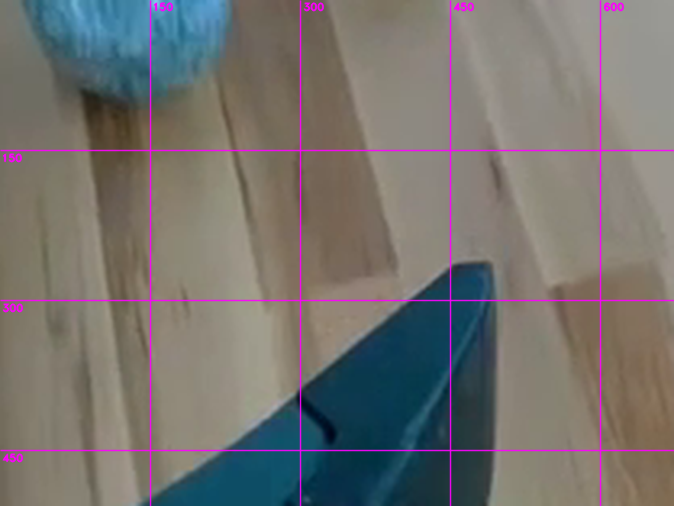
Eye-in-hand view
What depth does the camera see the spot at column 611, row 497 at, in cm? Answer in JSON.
{"answer_cm": 31.5}
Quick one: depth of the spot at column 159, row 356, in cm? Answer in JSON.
{"answer_cm": 33.9}
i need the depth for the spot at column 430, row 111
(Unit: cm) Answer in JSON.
{"answer_cm": 36.7}
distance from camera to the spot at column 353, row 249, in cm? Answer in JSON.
{"answer_cm": 34.9}
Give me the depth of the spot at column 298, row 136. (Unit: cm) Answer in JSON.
{"answer_cm": 36.6}
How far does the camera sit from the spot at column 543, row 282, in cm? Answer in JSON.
{"answer_cm": 34.1}
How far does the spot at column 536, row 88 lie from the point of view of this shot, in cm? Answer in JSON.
{"answer_cm": 36.9}
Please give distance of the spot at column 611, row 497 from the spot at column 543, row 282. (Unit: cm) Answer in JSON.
{"answer_cm": 7.1}
